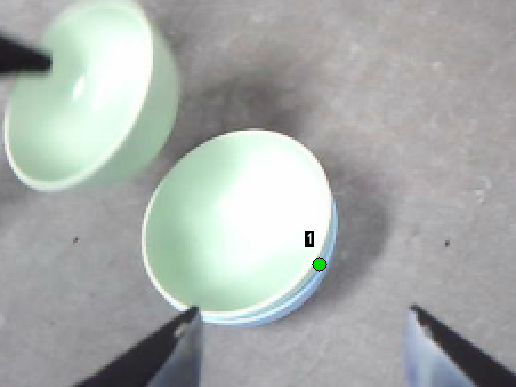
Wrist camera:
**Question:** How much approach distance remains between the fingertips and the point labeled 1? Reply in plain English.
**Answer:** 238 millimetres in the pointing direction.

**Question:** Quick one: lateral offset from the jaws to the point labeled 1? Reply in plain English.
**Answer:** Something like 10 millimetres right.

